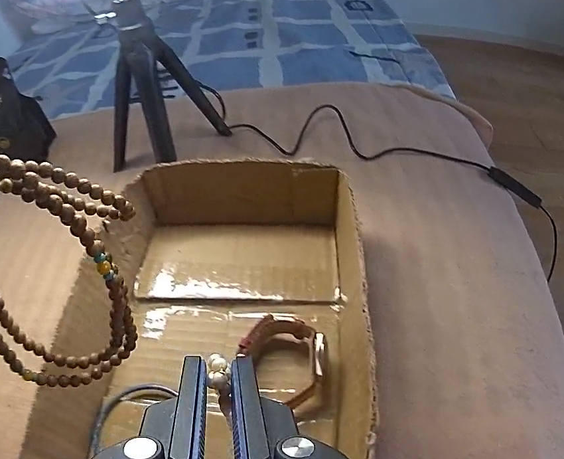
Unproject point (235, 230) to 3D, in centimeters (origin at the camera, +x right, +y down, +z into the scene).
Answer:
(-3.9, 0.1, 33.7)

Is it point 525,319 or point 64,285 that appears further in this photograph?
point 64,285

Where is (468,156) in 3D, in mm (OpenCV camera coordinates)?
(207, -82, 412)

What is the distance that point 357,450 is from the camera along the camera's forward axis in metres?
0.18

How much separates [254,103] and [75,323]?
351 millimetres

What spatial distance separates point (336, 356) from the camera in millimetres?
256

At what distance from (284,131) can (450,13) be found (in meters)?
1.40

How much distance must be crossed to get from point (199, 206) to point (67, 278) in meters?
0.13

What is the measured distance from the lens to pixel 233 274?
12.04 inches

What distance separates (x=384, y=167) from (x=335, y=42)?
1.196 feet

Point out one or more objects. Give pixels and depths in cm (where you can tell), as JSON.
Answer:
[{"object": "brown necklace", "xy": [68, 287]}, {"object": "cream bead string", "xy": [218, 370]}, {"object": "brown-strap watch", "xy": [300, 361], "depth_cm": 25.6}]

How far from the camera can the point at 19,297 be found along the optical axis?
30.9 centimetres

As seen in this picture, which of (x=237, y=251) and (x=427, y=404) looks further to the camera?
(x=237, y=251)

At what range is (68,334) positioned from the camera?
0.22 metres

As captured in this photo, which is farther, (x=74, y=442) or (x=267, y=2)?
(x=267, y=2)

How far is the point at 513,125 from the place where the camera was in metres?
1.02

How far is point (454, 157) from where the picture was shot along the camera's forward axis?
401 millimetres

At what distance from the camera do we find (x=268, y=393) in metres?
0.24
